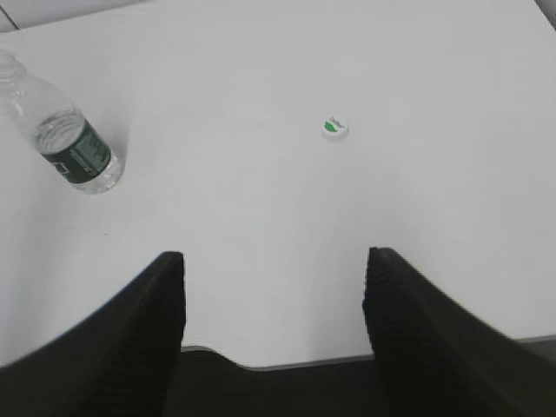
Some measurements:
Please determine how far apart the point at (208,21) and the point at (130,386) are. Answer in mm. About 639 mm.
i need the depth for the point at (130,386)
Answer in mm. About 80 mm.
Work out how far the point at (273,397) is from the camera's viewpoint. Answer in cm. About 36.1 cm.
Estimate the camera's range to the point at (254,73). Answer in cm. About 56.9 cm.
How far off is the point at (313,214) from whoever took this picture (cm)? About 44.5 cm.
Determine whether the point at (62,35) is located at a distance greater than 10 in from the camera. Yes.
